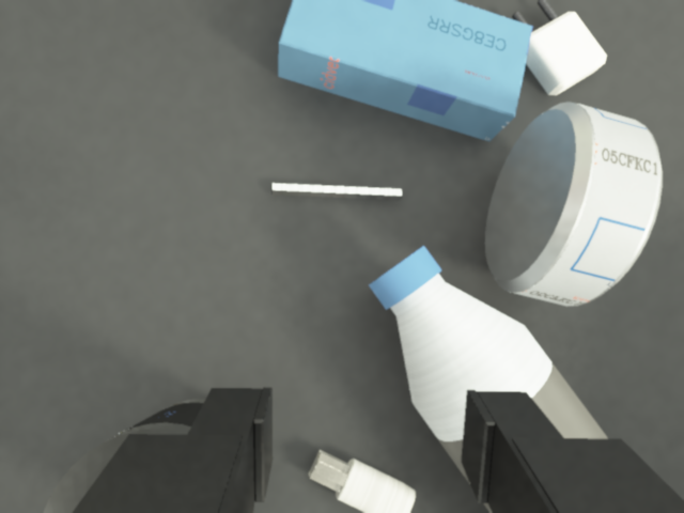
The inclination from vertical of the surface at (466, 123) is 0°.
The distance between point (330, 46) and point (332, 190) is 68 millimeters.
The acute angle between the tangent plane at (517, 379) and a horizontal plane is 7°.
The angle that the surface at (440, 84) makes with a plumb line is 89°.
